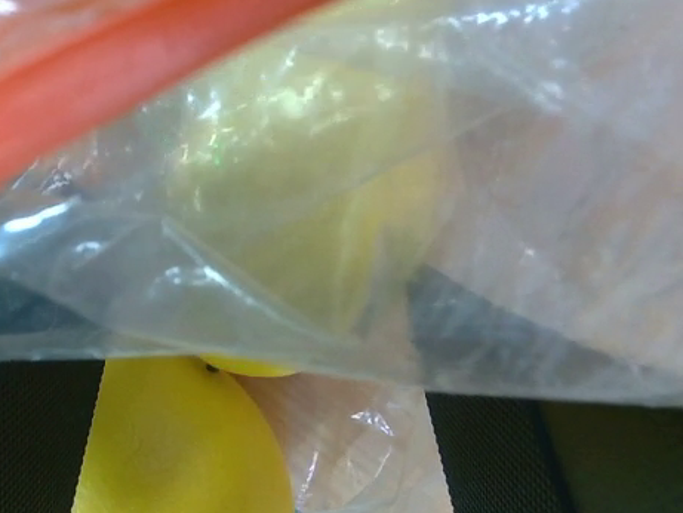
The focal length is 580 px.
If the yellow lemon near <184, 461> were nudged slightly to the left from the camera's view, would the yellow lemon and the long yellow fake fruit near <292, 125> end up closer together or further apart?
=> further apart
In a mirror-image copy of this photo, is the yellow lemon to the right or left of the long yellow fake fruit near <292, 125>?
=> right
